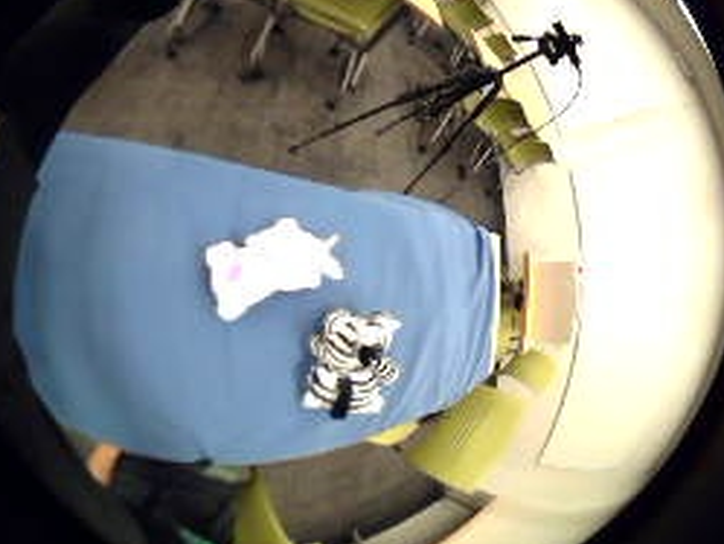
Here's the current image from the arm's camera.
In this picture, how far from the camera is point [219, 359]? 243mm
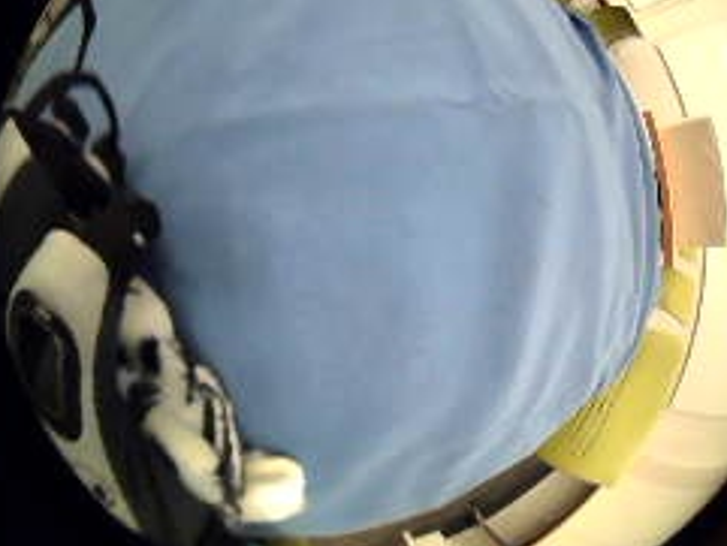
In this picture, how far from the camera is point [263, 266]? 65mm
